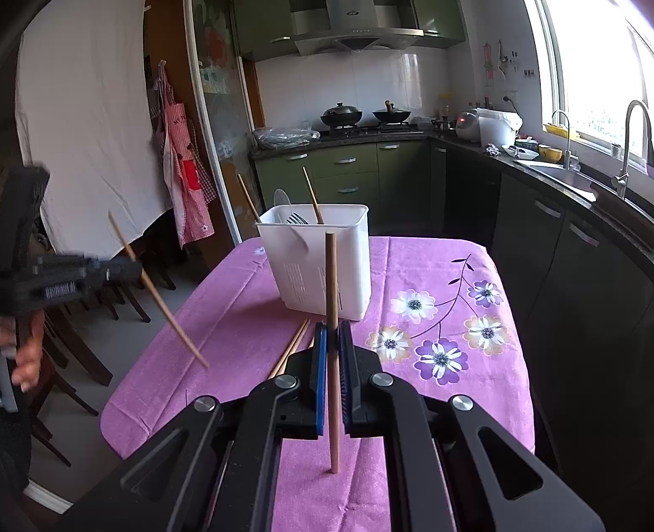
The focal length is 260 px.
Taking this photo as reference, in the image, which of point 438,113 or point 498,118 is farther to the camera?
point 438,113

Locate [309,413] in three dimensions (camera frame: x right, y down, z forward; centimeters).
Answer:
(-0.5, 4.2, 6.6)

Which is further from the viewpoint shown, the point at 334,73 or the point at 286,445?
the point at 334,73

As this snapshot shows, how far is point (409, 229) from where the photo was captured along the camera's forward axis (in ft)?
6.530

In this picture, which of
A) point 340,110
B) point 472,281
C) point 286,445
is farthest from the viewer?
point 340,110

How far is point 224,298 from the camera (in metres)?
0.465

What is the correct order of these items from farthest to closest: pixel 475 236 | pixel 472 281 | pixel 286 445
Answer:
pixel 475 236, pixel 472 281, pixel 286 445

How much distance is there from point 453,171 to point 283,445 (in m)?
1.545

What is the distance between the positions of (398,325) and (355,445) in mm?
181

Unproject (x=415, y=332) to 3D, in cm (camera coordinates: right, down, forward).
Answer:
(12.4, 9.2, 33.7)

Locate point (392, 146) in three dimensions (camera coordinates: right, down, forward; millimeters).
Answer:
(458, -832, 1629)

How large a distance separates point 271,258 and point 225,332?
0.497 feet

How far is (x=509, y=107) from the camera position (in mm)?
1165

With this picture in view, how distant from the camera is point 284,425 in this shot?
61 mm

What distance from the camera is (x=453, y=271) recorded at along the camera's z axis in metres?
0.429

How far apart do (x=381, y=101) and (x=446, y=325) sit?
2187 mm

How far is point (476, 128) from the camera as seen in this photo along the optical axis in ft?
3.660

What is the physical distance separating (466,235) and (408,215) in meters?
0.650

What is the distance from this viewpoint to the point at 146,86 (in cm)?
89.3

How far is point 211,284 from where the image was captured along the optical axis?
514mm

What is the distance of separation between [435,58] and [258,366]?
2614mm

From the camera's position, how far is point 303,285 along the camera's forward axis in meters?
0.366

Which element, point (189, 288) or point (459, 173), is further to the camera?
point (189, 288)
